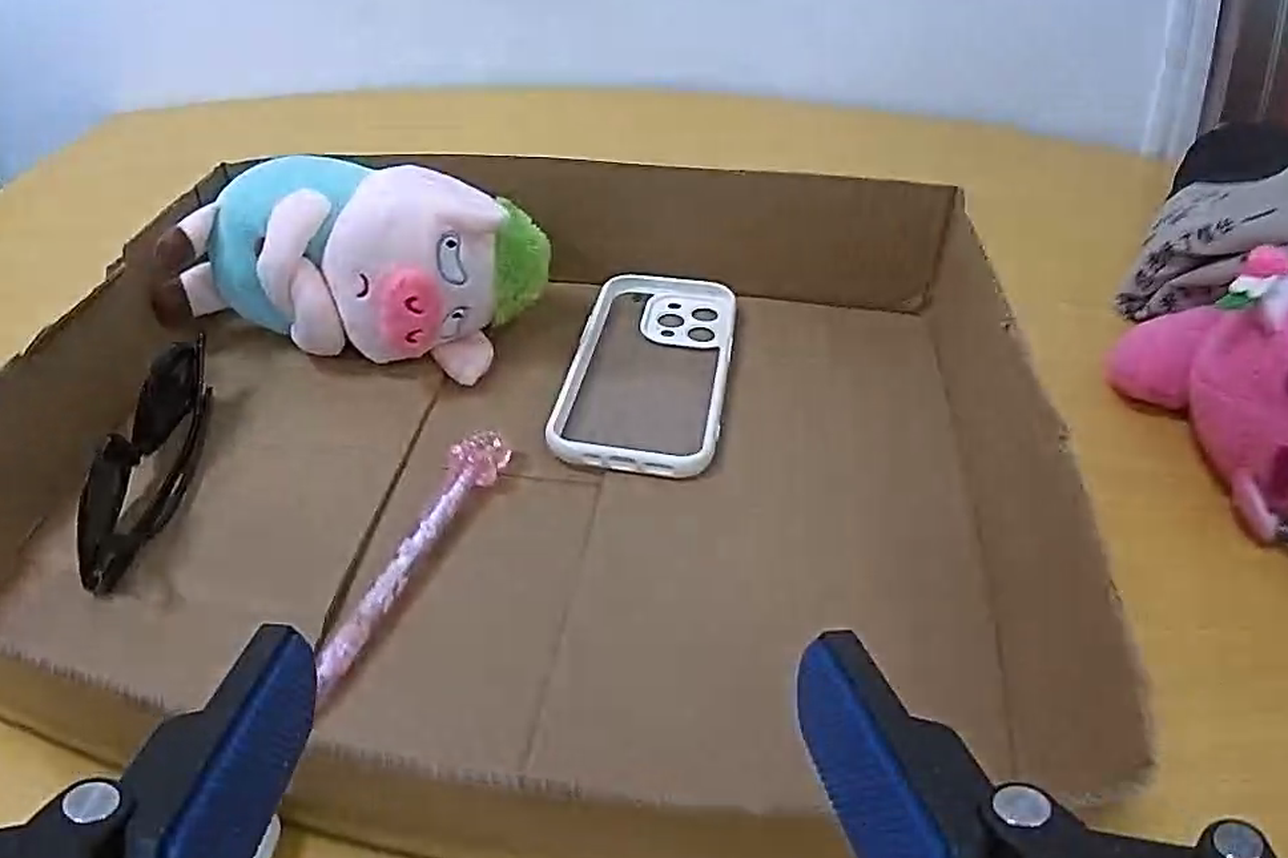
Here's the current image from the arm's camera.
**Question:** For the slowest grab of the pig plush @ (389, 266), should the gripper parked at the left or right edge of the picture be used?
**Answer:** Right.

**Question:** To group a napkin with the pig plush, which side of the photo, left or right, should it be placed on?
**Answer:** Left.

